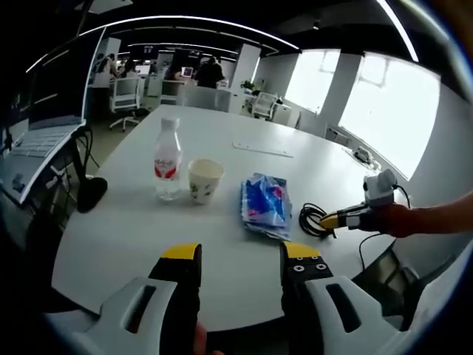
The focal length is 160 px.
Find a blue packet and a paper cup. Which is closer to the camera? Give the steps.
Blue packet: pixel (264, 203), depth ≈ 31.8 cm
Paper cup: pixel (204, 180), depth ≈ 28.6 cm
Depths: 28.6 < 31.8
Closer to the camera: paper cup
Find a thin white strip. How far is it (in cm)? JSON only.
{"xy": [264, 146], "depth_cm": 70.5}
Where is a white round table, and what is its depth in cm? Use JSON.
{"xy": [140, 230], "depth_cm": 22.9}
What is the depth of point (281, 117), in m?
3.410
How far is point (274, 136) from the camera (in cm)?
88.9
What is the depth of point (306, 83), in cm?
327.6
